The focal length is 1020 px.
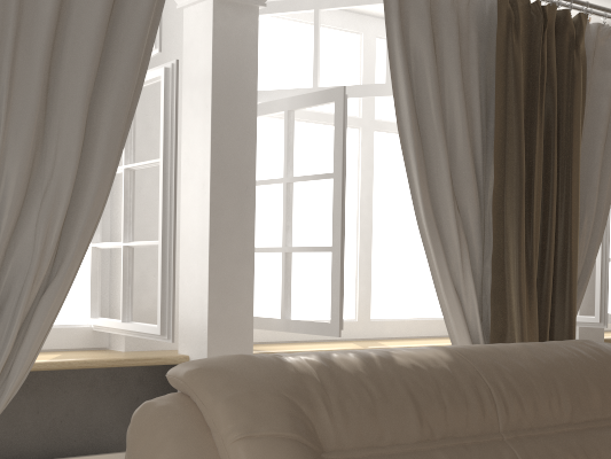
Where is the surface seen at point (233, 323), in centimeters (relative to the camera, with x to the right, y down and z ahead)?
(-26, 34, 367)

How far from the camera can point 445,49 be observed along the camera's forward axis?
3881mm

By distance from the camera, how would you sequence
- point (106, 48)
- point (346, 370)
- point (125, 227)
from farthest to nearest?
1. point (125, 227)
2. point (106, 48)
3. point (346, 370)

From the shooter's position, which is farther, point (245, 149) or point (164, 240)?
point (245, 149)

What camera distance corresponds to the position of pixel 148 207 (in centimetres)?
388

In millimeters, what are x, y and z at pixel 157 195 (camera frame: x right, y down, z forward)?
(-569, -129, 3910)

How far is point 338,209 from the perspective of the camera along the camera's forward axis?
12.2 feet

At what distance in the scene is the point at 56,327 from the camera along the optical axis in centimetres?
376

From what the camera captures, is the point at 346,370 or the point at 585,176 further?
the point at 585,176

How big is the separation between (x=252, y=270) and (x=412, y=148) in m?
0.73

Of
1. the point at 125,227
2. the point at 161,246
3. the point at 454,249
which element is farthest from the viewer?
the point at 454,249

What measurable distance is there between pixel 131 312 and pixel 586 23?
223cm

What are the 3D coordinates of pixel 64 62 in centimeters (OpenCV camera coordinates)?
(-69, -48, 294)

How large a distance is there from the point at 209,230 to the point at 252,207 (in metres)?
0.21

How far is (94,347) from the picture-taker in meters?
3.85

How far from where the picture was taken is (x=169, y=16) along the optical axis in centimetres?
396

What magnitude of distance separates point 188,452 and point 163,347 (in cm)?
155

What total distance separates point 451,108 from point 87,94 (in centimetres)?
153

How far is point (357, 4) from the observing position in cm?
410

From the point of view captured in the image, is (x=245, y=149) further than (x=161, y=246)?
Yes

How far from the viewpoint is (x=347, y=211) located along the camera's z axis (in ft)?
15.6

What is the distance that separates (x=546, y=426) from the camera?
2.99 m

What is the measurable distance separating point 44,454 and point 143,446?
1.29 meters
